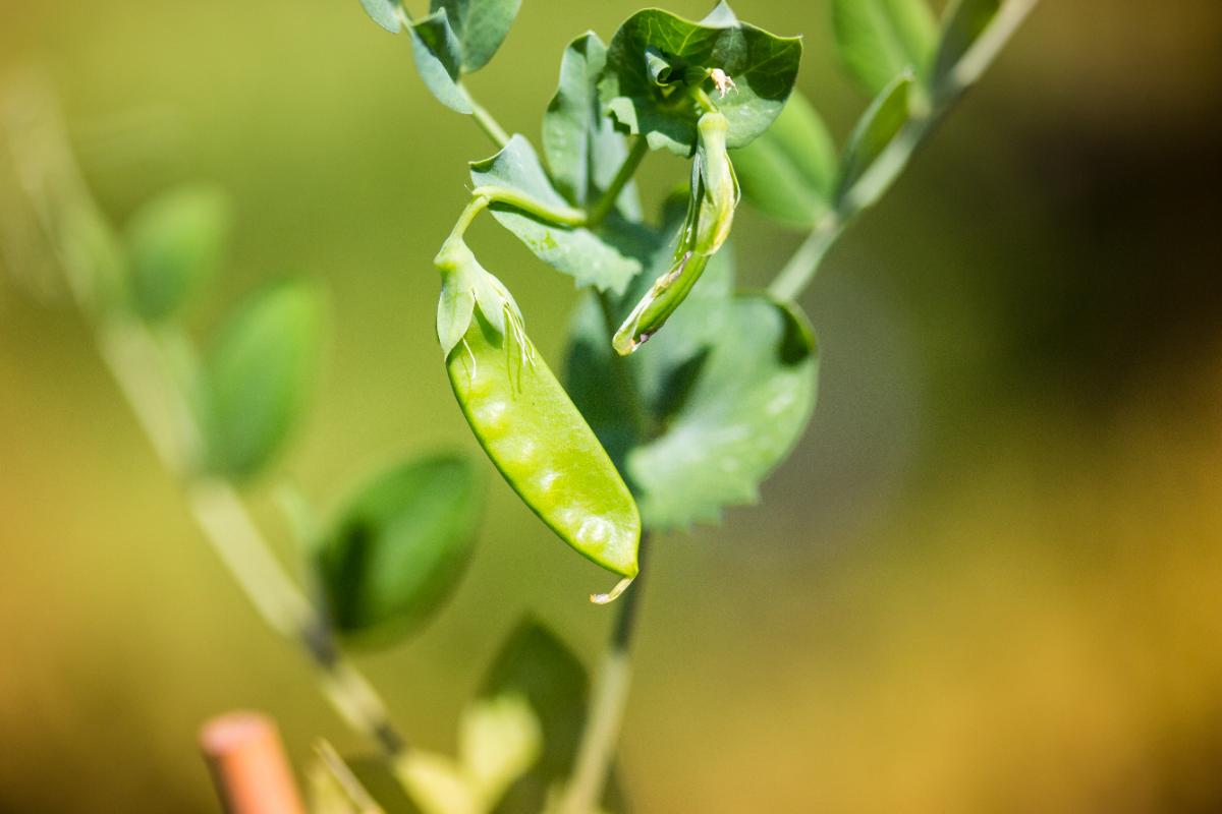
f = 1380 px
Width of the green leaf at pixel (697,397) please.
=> 1.8 inches
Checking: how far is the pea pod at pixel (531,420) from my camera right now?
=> 8.4 inches
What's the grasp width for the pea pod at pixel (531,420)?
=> 0.6 inches
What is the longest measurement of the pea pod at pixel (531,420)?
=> 2.3 inches
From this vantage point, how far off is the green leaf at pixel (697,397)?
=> 10.8 inches
